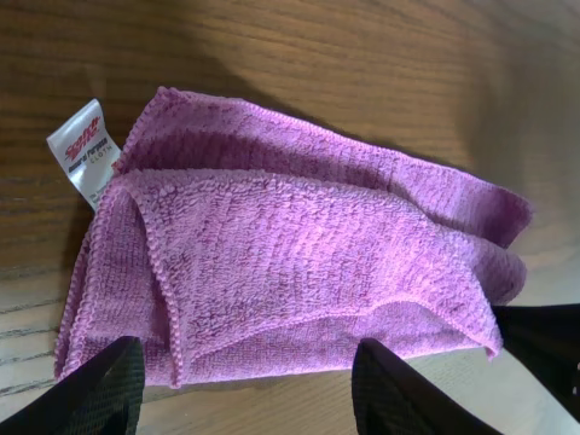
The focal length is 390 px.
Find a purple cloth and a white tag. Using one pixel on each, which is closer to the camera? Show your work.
Purple cloth: pixel (285, 242), depth ≈ 16.7 cm
White tag: pixel (85, 149), depth ≈ 13.8 cm
Comparison: 13.8 < 16.7
Closer to the camera: white tag
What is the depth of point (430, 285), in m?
0.218
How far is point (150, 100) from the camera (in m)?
0.147
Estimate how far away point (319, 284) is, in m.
0.185
